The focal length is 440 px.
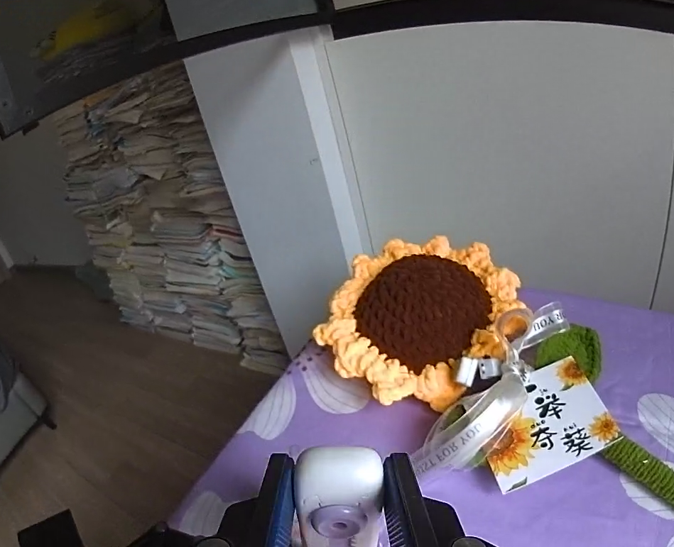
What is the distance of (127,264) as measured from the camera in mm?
1416

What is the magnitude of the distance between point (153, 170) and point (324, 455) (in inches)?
44.36

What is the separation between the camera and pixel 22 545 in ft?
0.365

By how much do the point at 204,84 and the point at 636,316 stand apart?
0.755m

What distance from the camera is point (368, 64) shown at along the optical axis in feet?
2.082

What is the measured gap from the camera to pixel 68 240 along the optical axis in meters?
2.258

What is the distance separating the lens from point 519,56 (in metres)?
0.519

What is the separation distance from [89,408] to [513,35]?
1546mm

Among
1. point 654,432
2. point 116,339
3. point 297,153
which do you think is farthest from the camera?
point 116,339

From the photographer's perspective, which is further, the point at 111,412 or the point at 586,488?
the point at 111,412

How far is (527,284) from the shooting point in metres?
0.710

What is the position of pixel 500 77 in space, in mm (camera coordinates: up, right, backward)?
(288, 227, -551)

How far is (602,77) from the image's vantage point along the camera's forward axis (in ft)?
1.552

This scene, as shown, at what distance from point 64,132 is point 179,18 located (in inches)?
40.59

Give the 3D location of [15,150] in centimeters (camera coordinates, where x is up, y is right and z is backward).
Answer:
(83.3, -188.5, -203.1)

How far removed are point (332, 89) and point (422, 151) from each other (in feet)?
0.589

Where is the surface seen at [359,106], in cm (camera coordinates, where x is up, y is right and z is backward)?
(27.7, 3.5, -68.7)

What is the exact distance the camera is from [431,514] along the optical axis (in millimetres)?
84

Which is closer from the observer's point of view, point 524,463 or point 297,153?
point 524,463

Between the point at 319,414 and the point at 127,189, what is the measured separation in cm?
104.9

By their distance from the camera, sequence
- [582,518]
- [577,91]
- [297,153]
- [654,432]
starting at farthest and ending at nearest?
[297,153] > [577,91] > [654,432] > [582,518]

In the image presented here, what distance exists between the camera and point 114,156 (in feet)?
3.685
